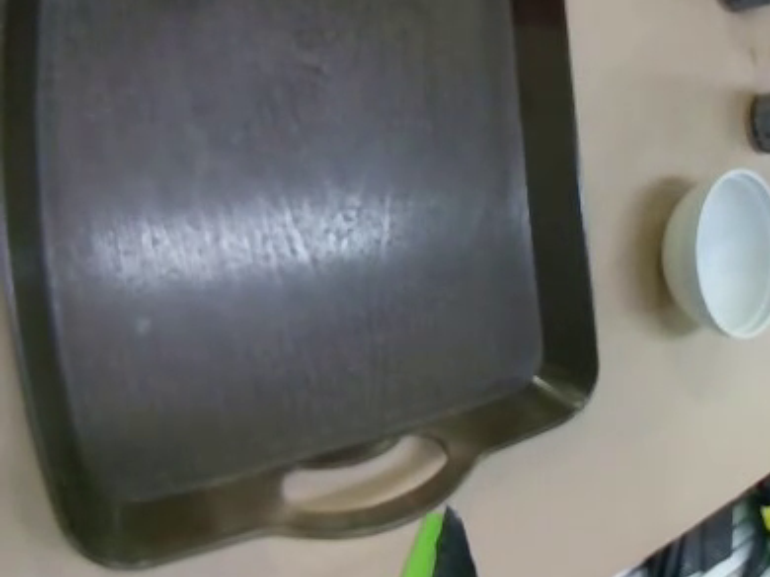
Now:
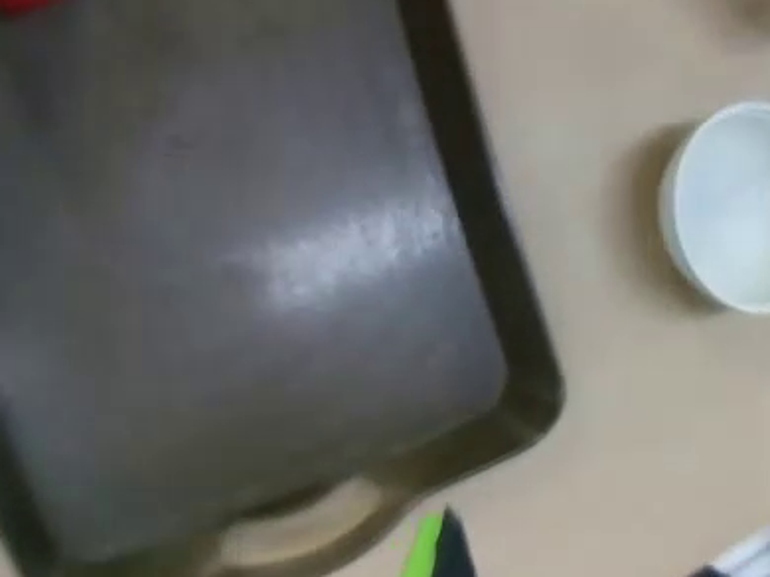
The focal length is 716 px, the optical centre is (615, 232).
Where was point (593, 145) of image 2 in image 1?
[626, 176]
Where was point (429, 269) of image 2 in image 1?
[501, 250]
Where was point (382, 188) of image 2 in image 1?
[479, 170]
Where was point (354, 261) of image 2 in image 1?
[448, 229]
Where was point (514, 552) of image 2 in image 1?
[516, 525]
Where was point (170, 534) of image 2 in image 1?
[223, 477]
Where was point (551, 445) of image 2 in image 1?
[560, 427]
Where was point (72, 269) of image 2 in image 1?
[191, 167]
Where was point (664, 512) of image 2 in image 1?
[628, 501]
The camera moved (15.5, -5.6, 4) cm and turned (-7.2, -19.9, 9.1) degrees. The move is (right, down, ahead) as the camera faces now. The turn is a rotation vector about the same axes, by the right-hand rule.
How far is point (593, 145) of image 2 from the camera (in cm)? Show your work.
Match in image 1: (626, 176)
Lens distortion: small
Corrected for the turn = (626, 176) rotated by (7.2, 19.9, -9.1) degrees = (871, 54)
Disparity in x = 871 - 593 = 278 px
Pixels from centre = 871 - 615 = 256 px
Depth = (focal length * move right - pixels from centre * move ahead) / disparity = (716 * 15.5 - 256 * 4) / 278 = (11098 - 1024) / 278 = 10074 / 278 = 36.2 cm
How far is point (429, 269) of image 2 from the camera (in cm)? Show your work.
Match in image 1: (501, 250)
Lens distortion: small
Corrected for the turn = (501, 250) rotated by (7.2, 19.9, -9.1) degrees = (749, 157)
Disparity in x = 749 - 429 = 320 px
Pixels from centre = 749 - 615 = 134 px
Depth = (focal length * move right - pixels from centre * move ahead) / disparity = (716 * 15.5 - 134 * 4) / 320 = (11098 - 536) / 320 = 10562 / 320 = 33.0 cm
